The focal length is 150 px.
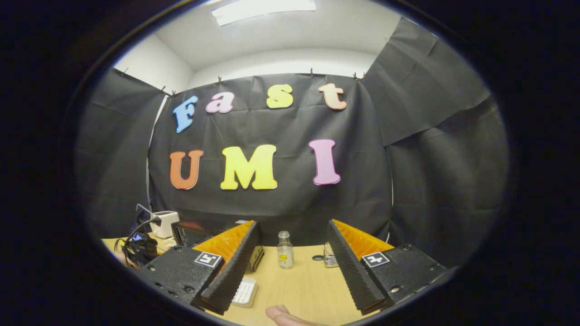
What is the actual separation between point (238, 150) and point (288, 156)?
0.329 meters

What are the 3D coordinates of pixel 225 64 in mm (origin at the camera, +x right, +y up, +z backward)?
(-1087, 1916, -1679)

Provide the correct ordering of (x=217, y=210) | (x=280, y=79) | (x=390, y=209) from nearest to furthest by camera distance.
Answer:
(x=390, y=209)
(x=217, y=210)
(x=280, y=79)

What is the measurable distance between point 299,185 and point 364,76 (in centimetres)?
115.9

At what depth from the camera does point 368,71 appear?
833 mm

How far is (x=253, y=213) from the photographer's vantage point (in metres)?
0.799

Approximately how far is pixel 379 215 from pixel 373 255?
85.0 centimetres

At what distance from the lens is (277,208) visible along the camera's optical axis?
798mm

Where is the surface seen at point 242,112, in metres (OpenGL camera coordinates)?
(-0.347, 0.431, -0.941)

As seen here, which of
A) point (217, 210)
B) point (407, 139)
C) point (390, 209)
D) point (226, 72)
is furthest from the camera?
point (226, 72)

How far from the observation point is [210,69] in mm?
1699

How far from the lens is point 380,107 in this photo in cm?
79.9

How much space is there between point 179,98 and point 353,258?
5.589 ft

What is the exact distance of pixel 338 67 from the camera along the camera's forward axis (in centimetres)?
146.0

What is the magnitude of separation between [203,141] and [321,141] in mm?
819

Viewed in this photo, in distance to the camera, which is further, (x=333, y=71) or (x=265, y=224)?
(x=333, y=71)

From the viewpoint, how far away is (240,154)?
0.880m

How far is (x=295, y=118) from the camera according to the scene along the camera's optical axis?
0.935 metres

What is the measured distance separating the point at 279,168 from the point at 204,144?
1.875 feet

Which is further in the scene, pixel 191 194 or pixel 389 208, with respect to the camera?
pixel 191 194

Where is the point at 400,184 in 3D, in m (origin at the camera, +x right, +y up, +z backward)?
(0.616, -0.118, -0.637)

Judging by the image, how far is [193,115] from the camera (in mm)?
944

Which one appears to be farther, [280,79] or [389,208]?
[280,79]
